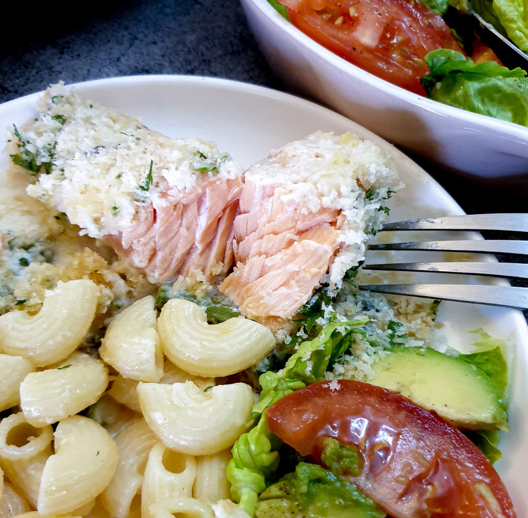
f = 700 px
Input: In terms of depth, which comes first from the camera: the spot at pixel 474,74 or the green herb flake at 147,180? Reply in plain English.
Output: When the spot at pixel 474,74 and the green herb flake at 147,180 are compared by distance to the camera, the closer is the green herb flake at 147,180.
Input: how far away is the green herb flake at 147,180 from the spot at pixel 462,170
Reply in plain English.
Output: The segment joining the spot at pixel 462,170 and the green herb flake at 147,180 has a length of 104 millimeters.
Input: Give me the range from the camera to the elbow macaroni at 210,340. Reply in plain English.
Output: The estimated depth of the elbow macaroni at 210,340 from the camera is 186 millimeters.
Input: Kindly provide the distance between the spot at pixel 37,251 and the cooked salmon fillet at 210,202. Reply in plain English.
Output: The vector from the spot at pixel 37,251 to the cooked salmon fillet at 210,202 has a length of 53 millimeters.
